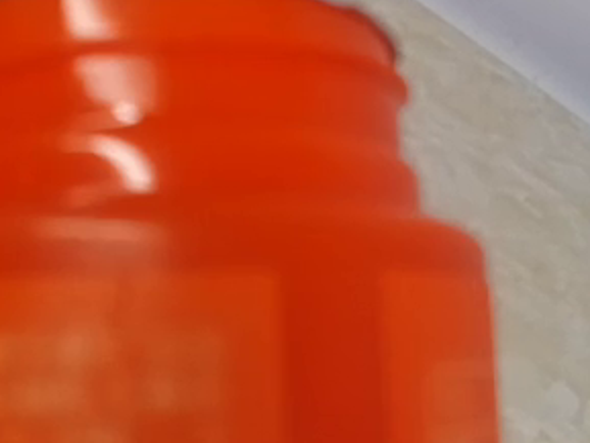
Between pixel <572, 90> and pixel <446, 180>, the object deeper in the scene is pixel <572, 90>.
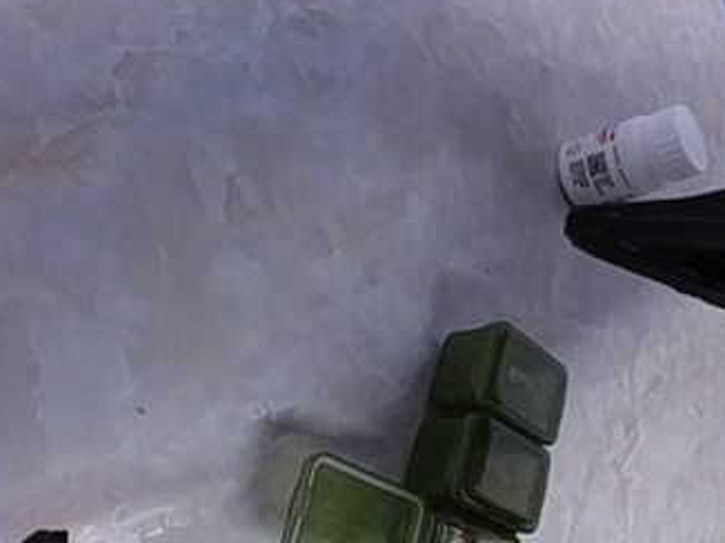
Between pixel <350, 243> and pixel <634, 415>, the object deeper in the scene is pixel <634, 415>.
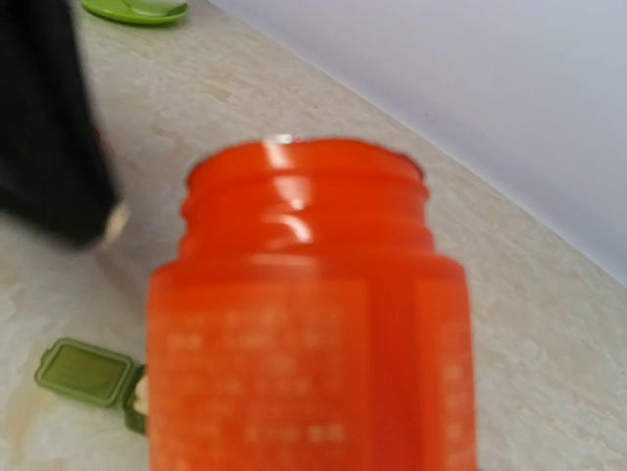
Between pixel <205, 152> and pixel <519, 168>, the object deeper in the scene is pixel <519, 168>.
